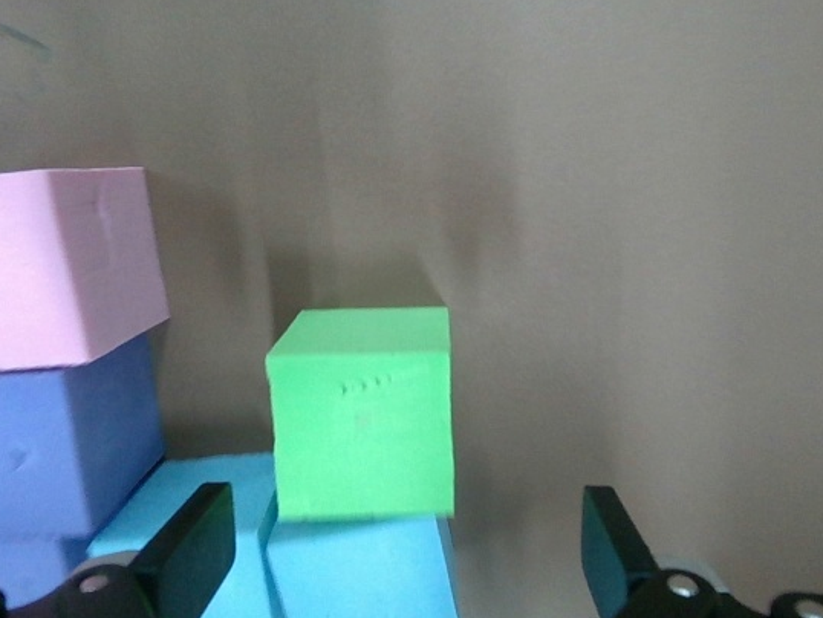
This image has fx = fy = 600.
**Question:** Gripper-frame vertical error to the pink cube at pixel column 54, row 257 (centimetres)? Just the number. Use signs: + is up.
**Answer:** 7

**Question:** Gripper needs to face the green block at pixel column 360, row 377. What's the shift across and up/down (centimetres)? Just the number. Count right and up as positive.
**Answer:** (-2, 4)

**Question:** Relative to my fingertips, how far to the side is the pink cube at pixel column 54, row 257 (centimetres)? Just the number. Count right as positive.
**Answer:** -11

